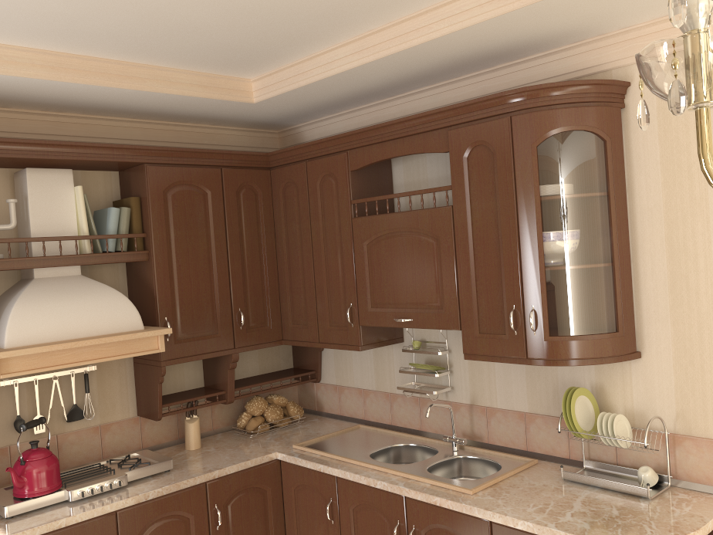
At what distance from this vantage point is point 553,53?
2.69 metres

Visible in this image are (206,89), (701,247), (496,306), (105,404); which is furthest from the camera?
(105,404)

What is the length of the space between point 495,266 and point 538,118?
0.58 metres

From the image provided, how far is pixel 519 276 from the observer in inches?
101

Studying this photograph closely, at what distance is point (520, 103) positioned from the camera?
2505mm

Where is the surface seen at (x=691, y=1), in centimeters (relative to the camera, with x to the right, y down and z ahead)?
(28, -22, 56)

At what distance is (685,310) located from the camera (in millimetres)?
2428

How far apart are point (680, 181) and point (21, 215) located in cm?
268

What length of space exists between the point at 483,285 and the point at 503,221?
0.27 m

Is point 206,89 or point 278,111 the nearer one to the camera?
point 206,89

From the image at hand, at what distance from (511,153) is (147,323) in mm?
1860

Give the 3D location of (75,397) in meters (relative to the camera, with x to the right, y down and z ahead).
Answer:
(-1.30, 0.60, 3.18)

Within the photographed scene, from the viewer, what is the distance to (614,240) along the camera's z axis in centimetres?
249

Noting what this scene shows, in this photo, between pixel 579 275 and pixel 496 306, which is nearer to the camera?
pixel 579 275

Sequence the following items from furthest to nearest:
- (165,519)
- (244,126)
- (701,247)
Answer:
(244,126)
(165,519)
(701,247)

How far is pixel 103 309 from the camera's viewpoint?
2962 millimetres

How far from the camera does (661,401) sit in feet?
8.25

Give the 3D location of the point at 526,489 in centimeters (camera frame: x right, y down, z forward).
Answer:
(63, 82, 255)

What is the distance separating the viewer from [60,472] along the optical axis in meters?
3.00

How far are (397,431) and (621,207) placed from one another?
1627mm

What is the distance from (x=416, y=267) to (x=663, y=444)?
116 cm

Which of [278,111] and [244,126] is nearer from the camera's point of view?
[278,111]

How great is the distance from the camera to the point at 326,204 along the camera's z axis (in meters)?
3.35
